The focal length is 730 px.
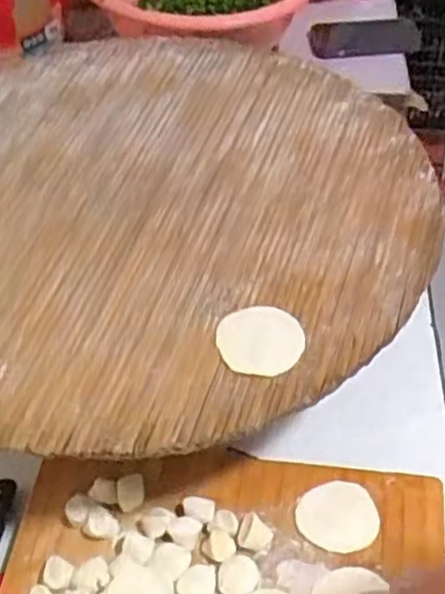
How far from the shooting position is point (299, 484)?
63.8 centimetres

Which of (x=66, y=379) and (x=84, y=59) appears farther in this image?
(x=84, y=59)

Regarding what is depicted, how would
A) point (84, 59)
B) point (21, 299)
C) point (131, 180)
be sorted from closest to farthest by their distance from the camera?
point (21, 299)
point (131, 180)
point (84, 59)

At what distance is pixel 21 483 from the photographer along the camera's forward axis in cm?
67.0

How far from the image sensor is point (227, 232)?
667 mm

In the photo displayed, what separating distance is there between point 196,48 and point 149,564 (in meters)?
0.576

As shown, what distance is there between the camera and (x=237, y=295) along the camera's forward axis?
2.028ft

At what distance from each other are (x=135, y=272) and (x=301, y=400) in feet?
0.624

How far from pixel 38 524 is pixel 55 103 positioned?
0.438 metres

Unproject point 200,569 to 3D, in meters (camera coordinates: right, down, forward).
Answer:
(-0.020, 0.228, 0.583)

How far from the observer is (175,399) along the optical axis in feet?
1.783

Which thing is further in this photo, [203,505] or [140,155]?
[140,155]

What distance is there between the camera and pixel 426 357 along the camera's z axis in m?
0.781

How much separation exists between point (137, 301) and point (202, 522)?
194mm

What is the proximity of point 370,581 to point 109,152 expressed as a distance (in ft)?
1.548

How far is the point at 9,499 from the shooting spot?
26.22 inches

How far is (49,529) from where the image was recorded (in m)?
0.620

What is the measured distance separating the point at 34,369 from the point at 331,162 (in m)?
0.346

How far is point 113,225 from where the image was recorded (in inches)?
26.51

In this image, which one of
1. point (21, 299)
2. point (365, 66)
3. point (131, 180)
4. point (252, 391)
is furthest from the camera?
point (365, 66)

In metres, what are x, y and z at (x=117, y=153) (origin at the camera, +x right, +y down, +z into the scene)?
(-0.098, -0.131, 0.749)

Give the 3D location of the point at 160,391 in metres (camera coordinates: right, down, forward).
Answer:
(-0.046, 0.073, 0.548)

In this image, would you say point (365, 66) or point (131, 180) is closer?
point (131, 180)
